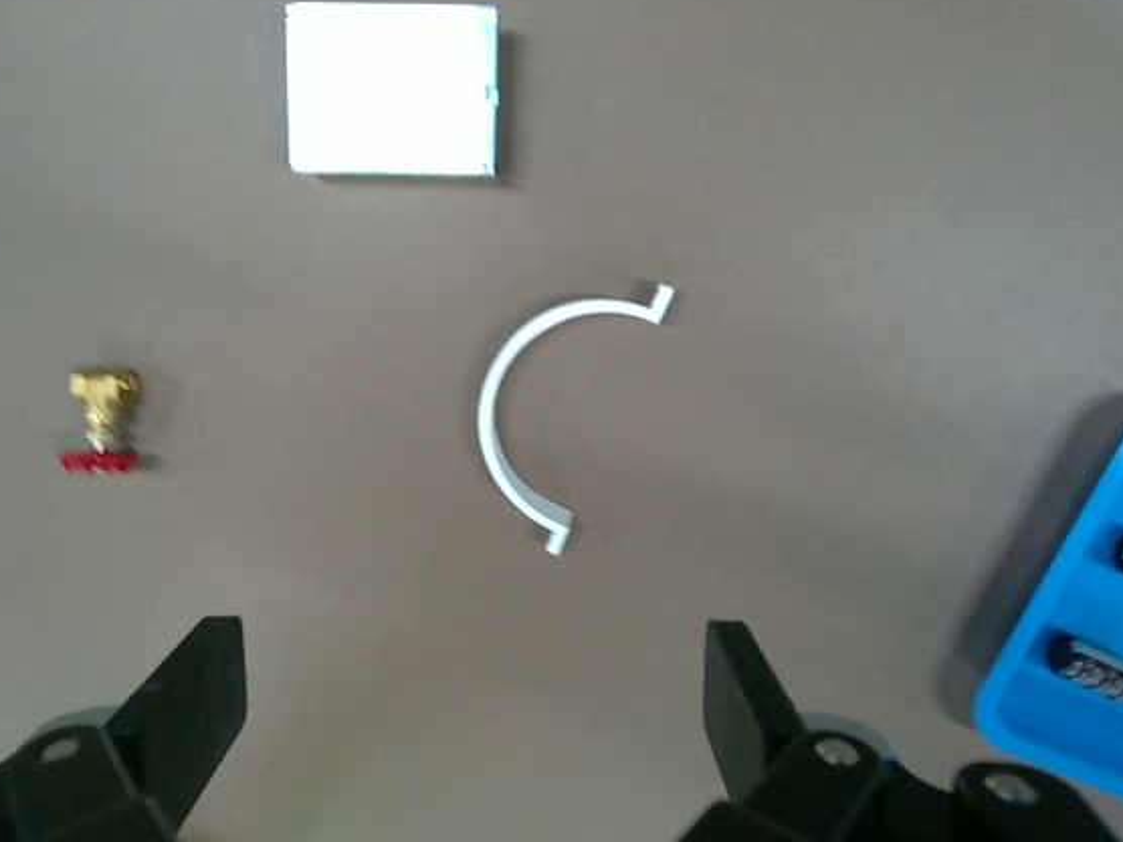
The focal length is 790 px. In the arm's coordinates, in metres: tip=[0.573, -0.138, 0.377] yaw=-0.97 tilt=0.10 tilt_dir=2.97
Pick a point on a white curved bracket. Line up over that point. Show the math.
White curved bracket: at (542, 509)
Spot straight below the gripper: (547, 367)
Offset right in the picture ≈ -0.004 m
Offset up in the picture ≈ -0.098 m
Picture right, in the arm's axes = (cos(yaw), sin(yaw)) = (cos(-0.97), sin(-0.97)) = (0.565, -0.825)
Picture up, in the arm's axes = (-sin(yaw), cos(yaw)) = (0.825, 0.565)
Move = offset right × picture right + offset up × picture up = -0.004 × (0.565, -0.825) + (-0.098) × (0.825, 0.565) = (-0.083, -0.052) m
New position = tip + move = (0.573, -0.138) + (-0.083, -0.052) = (0.490, -0.190) m
Length of the move = √((-0.083)² + (-0.052)²) = 0.098 m
Already lined up (within 0.02 m)? 0.098 ≥ 0.02, so no
